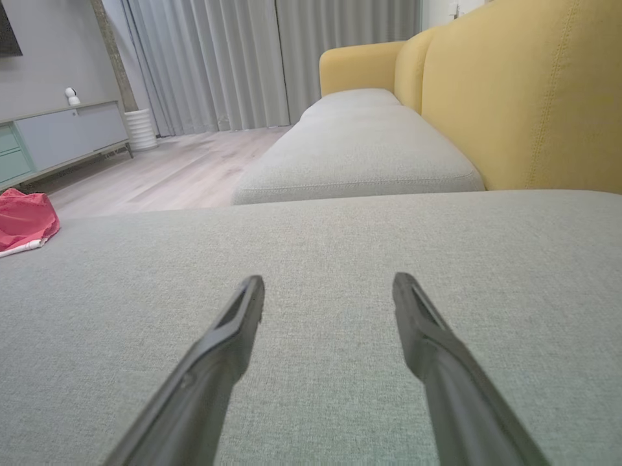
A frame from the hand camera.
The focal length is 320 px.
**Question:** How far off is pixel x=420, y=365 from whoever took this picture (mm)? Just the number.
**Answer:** 81

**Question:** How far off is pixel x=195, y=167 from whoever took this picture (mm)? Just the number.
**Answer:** 2450

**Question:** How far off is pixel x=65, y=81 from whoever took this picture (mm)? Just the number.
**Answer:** 2767

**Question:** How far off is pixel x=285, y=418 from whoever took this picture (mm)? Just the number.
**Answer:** 177

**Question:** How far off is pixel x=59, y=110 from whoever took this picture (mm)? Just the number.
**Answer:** 2343

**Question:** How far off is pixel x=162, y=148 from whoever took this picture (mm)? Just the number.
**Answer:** 3355

